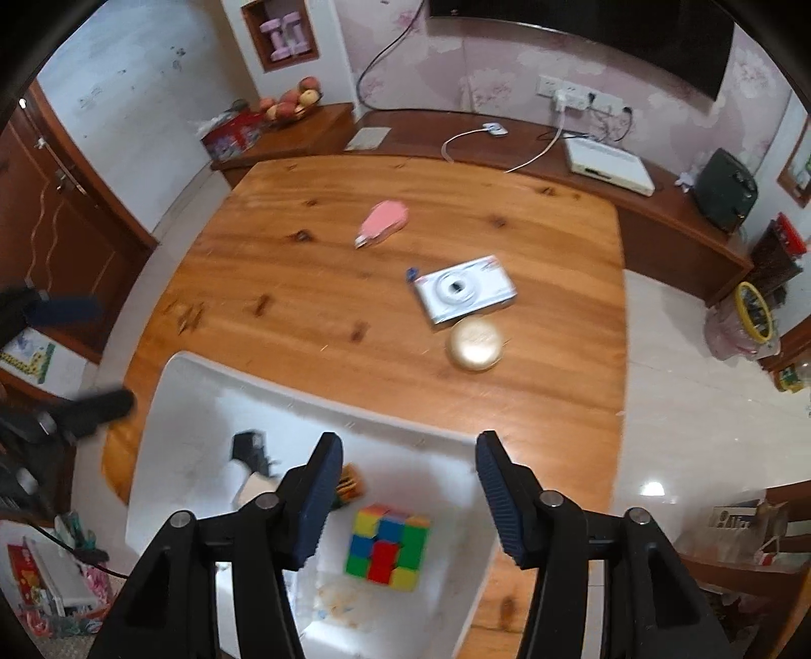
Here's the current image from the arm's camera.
<question>Would a 5 inches slot accommodate the gold round case seen at (474, 345) widthwise? Write 1 for yes and 0 for no.</question>
<answer>1</answer>
<question>Say the depth of the colour cube seen at (388, 548). [inches] Reply in plain English.</question>
<answer>Seen from the camera, the colour cube seen at (388, 548) lies at a depth of 7.4 inches.</answer>
<question>the depth at the white bin seen at (304, 402)? [inches] Reply in plain English.</question>
<answer>The white bin seen at (304, 402) has a depth from the camera of 8.3 inches.</answer>
